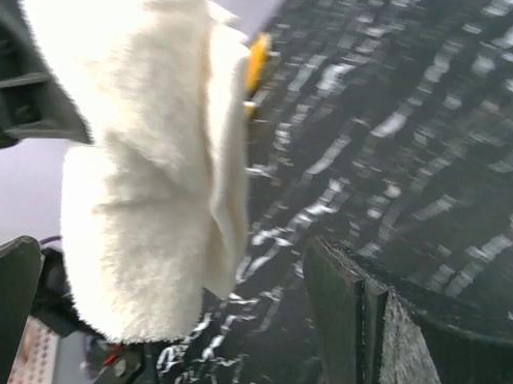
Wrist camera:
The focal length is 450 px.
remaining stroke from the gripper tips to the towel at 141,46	5.9 cm
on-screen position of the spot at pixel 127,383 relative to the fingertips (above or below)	below
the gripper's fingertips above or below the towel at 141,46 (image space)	below
